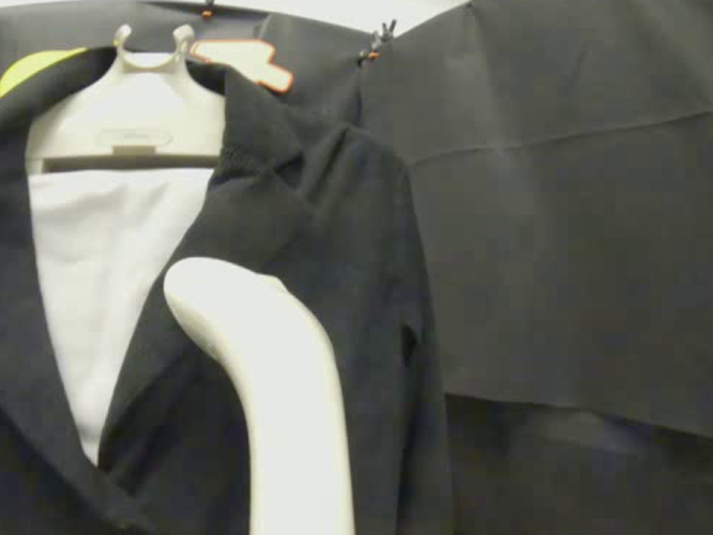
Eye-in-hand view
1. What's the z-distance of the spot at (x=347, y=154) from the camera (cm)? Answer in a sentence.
The camera depth at the spot at (x=347, y=154) is 33.2 centimeters.
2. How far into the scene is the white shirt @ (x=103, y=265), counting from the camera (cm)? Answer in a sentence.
In this image, the depth of the white shirt @ (x=103, y=265) is roughly 23.8 centimeters.
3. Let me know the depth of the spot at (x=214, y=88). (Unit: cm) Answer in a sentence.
From where the picture was taken, the spot at (x=214, y=88) is about 31.9 centimeters away.
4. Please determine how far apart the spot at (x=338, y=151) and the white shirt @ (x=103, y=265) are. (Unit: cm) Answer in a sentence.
Between the spot at (x=338, y=151) and the white shirt @ (x=103, y=265), the distance is 18.3 centimeters.
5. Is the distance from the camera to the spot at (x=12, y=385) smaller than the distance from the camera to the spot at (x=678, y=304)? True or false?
True
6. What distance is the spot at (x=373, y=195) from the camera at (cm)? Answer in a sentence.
The spot at (x=373, y=195) lies at roughly 32.9 centimeters from the camera.
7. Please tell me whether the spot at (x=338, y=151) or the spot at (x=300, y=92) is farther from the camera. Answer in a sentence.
Checking the spot at (x=338, y=151) against the spot at (x=300, y=92), the farther from the camera turns out to be the spot at (x=300, y=92).
